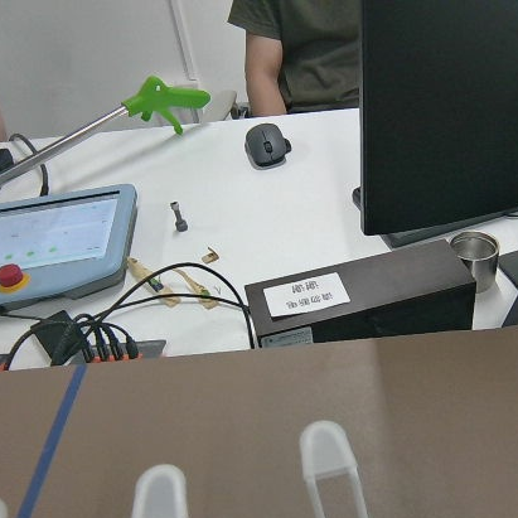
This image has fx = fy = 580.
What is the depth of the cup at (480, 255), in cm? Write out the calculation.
Physical size ≈ 6.8 cm
Edge pixels: (466, 230), (494, 279)
Apparent size = sqrt((494 - 466)^2 + (279 - 230)^2) = 56 px
Distance from the camera = focal length * physical size / apparent size = 580 * 6.8 / 56 = 70.4 cm
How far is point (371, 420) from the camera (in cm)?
42.8
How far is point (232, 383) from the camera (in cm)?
46.4
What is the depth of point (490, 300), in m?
0.66
